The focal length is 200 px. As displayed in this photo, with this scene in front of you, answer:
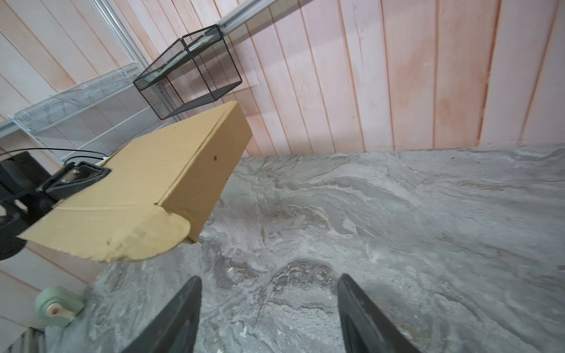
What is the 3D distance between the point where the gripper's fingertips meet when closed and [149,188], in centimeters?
15.3

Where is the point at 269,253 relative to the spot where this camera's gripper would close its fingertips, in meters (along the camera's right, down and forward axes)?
(0.004, 0.104, 0.306)

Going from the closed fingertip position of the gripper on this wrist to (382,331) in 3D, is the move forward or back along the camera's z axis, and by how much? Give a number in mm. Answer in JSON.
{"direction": "back", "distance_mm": 34}

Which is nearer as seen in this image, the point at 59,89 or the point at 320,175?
the point at 320,175

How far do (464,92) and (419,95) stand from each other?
64 mm

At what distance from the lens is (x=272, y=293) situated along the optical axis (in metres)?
0.339

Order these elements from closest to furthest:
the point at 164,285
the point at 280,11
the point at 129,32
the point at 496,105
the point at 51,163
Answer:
the point at 496,105 < the point at 280,11 < the point at 164,285 < the point at 51,163 < the point at 129,32

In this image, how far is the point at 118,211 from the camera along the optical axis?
0.599 ft

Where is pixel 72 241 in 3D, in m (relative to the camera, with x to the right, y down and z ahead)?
(-0.177, 0.059, 0.179)

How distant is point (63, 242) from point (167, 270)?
1.169 ft

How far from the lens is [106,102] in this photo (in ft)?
2.217

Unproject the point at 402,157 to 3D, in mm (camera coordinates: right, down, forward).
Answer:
(295, -31, 436)

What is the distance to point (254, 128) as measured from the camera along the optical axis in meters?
0.682

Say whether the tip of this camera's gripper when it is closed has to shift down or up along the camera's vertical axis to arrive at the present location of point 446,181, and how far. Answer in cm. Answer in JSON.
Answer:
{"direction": "up", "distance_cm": 3.5}

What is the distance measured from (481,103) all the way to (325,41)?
0.983ft

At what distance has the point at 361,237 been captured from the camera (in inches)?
13.50

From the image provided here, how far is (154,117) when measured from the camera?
758mm

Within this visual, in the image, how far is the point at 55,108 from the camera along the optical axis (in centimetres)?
56.1

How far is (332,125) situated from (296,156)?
152mm

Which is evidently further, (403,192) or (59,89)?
(59,89)

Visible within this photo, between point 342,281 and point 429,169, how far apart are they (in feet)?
1.350

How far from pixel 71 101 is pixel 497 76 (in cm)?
98.1

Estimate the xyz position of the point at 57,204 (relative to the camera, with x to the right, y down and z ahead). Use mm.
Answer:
(-327, 46, 307)

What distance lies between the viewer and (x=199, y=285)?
0.091 m

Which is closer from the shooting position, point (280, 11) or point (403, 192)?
point (403, 192)

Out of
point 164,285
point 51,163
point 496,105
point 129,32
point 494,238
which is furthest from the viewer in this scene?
point 129,32

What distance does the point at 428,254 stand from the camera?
28.2 centimetres
